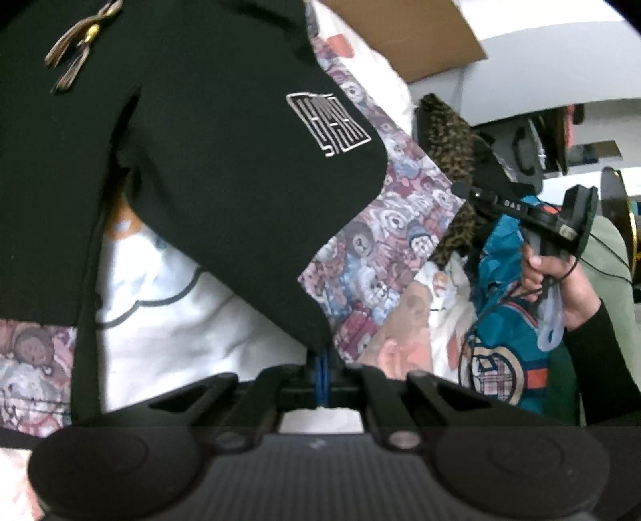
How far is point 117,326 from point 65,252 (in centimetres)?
5.8

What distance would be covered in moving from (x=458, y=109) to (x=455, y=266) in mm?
369

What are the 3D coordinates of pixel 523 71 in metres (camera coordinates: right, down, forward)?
(0.404, -0.410, 0.362)

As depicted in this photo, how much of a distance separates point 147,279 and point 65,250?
0.201 feet

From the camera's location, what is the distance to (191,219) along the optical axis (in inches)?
6.23

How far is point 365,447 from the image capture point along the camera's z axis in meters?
0.06

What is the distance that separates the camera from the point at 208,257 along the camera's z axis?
0.534 feet

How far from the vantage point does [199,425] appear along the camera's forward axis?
6.4cm

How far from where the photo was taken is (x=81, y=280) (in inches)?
4.64

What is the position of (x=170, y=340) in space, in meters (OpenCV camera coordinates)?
(-0.098, 0.040, 0.176)

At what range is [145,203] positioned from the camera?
0.15 meters

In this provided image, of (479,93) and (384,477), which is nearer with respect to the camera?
(384,477)

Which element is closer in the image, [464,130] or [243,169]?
[243,169]

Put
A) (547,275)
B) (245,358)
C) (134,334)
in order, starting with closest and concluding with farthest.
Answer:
1. (134,334)
2. (245,358)
3. (547,275)

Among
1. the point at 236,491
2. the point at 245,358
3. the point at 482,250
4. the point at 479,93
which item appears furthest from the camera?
the point at 482,250

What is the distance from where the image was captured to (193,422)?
0.06 m

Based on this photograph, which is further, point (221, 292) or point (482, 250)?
point (482, 250)

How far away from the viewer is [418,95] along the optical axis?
0.52 metres

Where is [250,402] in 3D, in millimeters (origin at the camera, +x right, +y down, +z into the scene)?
(-19, 34, 76)

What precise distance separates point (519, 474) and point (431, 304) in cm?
42.4

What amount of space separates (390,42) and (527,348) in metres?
0.66

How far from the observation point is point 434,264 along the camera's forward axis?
0.47 metres

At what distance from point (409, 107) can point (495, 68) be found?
0.697 feet
